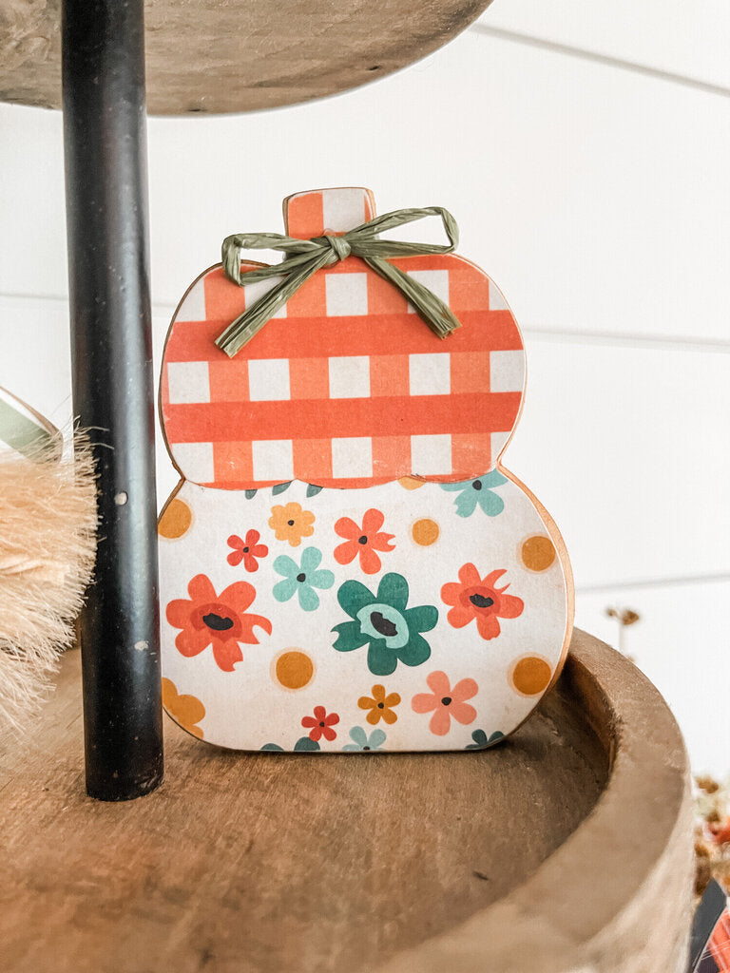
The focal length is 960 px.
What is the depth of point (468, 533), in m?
0.261
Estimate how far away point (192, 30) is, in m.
0.280
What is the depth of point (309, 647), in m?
0.263
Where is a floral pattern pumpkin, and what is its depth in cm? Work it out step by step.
Position in the image: (354, 516)
Endpoints: (318, 193), (376, 749)
Apparent size = sqrt((376 - 318)**2 + (749 - 193)**2) = 559 px
Physical size ~ 15.3 cm
Depth = focal length * physical size / apparent size = 960 * 15.3 / 559 = 26.3 cm
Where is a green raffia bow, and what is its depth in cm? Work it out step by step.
Position in the image: (326, 257)
Endpoints: (235, 282), (456, 245)
Apparent size = sqrt((456 - 235)**2 + (282 - 245)**2) = 224 px
Physical size ~ 6.0 cm
Depth = focal length * physical size / apparent size = 960 * 6.0 / 224 = 25.7 cm
